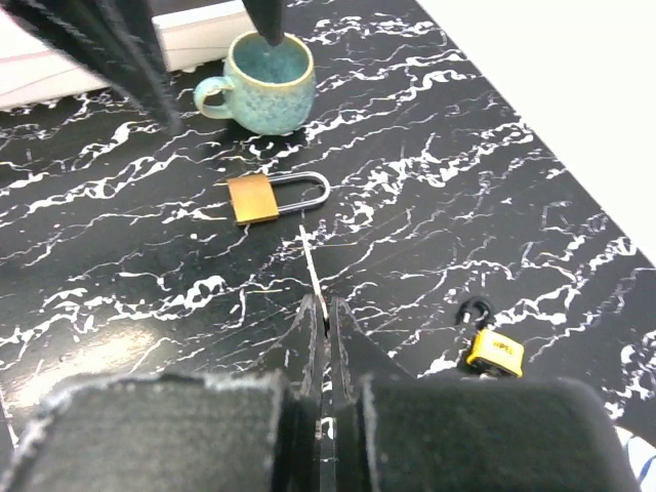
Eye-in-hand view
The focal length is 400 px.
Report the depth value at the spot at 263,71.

Roughly 497 mm from the viewpoint.

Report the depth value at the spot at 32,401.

Roughly 332 mm from the viewpoint.

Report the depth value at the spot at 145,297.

Roughly 386 mm from the viewpoint.

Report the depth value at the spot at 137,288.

Roughly 389 mm from the viewpoint.

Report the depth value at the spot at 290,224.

Roughly 450 mm from the viewpoint.

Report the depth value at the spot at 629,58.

Roughly 458 mm from the viewpoint.

